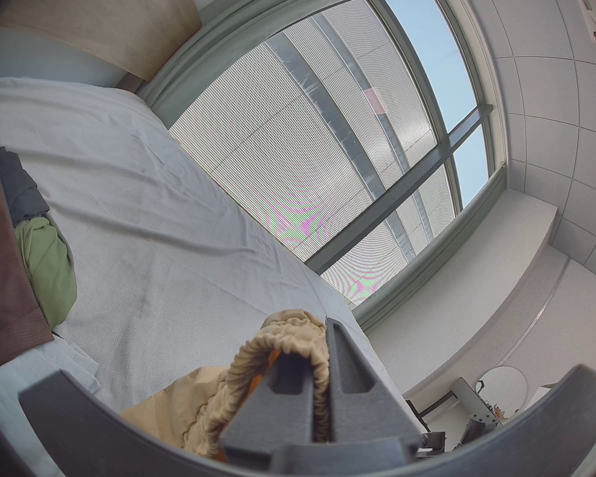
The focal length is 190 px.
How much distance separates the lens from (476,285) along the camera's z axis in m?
1.41

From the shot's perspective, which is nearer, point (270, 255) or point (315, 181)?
point (270, 255)

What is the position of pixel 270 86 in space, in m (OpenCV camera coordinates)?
(-0.175, -0.867, 0.882)

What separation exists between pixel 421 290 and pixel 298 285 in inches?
65.20

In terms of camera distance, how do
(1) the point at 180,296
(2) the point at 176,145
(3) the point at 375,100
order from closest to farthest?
(1) the point at 180,296 < (2) the point at 176,145 < (3) the point at 375,100

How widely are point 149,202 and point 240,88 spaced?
2.856 ft

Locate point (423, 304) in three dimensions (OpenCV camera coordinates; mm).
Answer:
(1315, 732, 1701)

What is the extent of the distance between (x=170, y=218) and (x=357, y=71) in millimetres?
1365

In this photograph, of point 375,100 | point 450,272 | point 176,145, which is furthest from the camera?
point 450,272

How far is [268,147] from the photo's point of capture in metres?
1.06

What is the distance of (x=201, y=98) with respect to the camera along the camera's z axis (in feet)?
2.67

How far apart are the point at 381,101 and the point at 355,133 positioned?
33.1 cm

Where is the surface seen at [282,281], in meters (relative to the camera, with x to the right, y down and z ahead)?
(-0.068, 0.181, 0.791)

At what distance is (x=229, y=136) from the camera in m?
0.96

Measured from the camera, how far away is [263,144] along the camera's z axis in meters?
1.04

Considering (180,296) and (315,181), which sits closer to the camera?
(180,296)

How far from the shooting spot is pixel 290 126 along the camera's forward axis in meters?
1.03

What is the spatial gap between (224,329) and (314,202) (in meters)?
1.09

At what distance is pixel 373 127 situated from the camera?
1148 millimetres

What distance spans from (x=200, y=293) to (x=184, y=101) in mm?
936

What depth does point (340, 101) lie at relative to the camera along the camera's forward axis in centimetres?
101.4

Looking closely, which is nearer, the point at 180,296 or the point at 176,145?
the point at 180,296

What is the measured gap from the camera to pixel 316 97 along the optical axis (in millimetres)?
974
